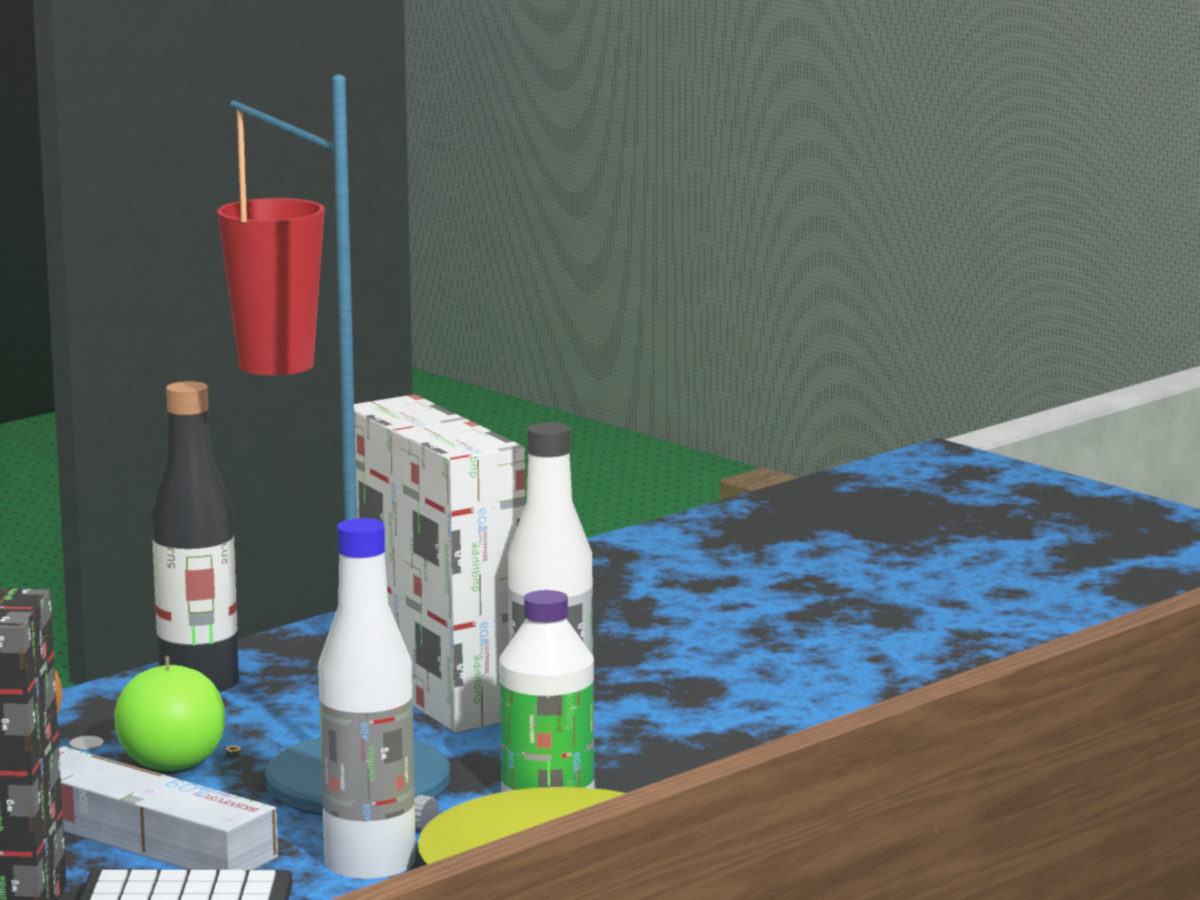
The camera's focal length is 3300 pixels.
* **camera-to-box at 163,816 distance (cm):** 216
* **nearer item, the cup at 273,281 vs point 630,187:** cup at 273,281
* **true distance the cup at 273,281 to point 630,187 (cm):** 375
